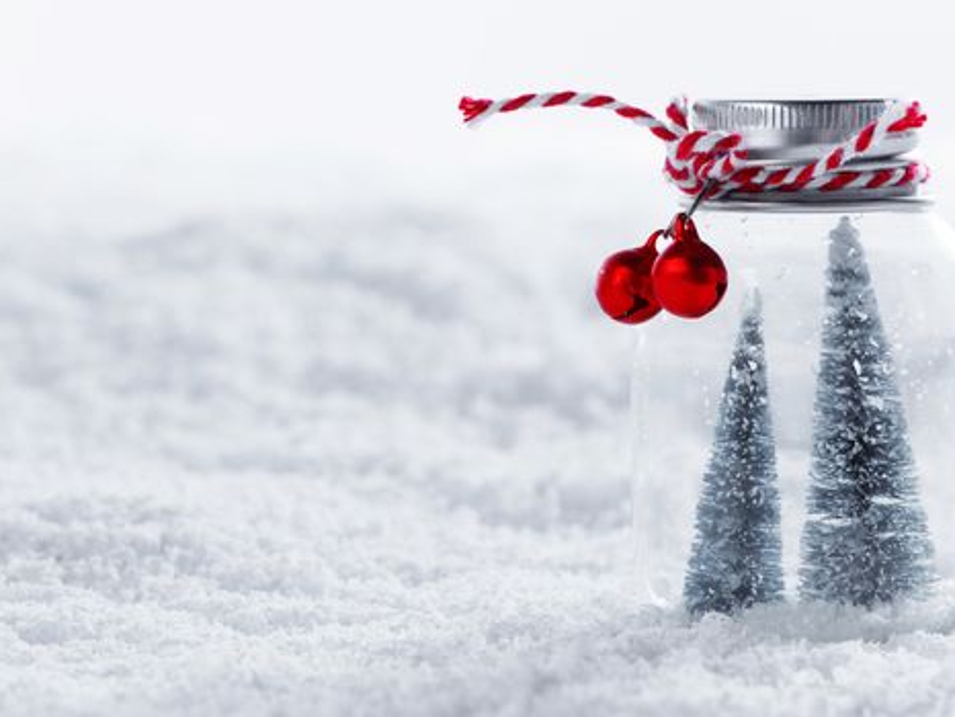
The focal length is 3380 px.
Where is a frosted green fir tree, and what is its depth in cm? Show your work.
Position in the image: (861, 453)
Opposite edges: (845, 220), (869, 605)
Size in the image = sqrt((869 - 845)**2 + (605 - 220)**2) = 386 px
True size ~ 10.6 cm
Depth = focal length * true size / size in the image = 3380 * 10.6 / 386 = 92.8 cm
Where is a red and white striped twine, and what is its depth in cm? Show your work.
Position in the image: (726, 154)
Opposite edges: (460, 109), (927, 175)
Size in the image = sqrt((927 - 460)**2 + (175 - 109)**2) = 472 px
True size ~ 12.8 cm
Depth = focal length * true size / size in the image = 3380 * 12.8 / 472 = 91.7 cm
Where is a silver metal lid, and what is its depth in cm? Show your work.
Position in the image: (806, 140)
Opposite edges: (689, 115), (904, 160)
Size in the image = sqrt((904 - 689)**2 + (160 - 115)**2) = 220 px
True size ~ 5.9 cm
Depth = focal length * true size / size in the image = 3380 * 5.9 / 220 = 90.6 cm
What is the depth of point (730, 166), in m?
0.91
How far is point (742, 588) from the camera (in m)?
0.93
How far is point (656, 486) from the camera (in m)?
0.97
